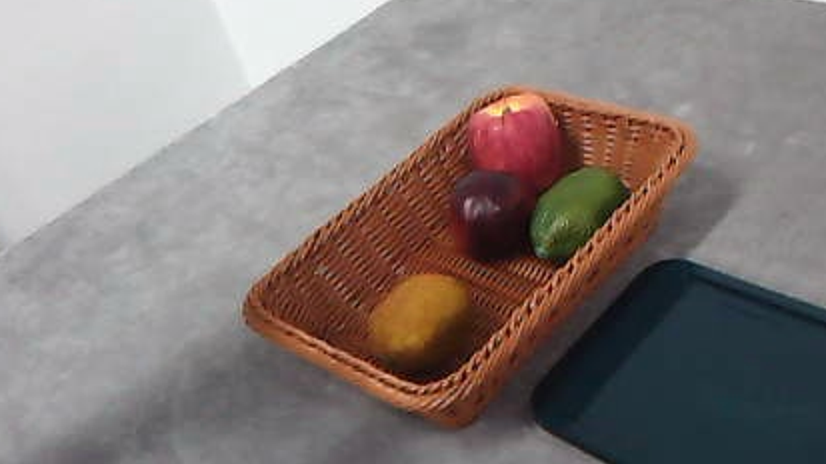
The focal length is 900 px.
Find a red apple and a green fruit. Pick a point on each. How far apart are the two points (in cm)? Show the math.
Red apple: at (513, 133), depth ≈ 63.8 cm
Green fruit: at (581, 203), depth ≈ 59.0 cm
Offset across the image ≈ 7.3 cm
Depth offset = 63.8 - 59.0 = 4.8 cm
Straight-line distance = √(offset across the image² + depth offset²) = √(7.3² + 4.8²) = 8.7 cm
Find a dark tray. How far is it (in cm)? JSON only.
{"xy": [797, 423], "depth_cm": 50.8}
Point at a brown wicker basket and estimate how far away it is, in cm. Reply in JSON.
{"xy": [309, 307], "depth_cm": 61.1}
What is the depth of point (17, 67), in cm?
127.5
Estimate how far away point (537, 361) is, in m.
0.58
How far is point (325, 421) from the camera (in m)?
0.58
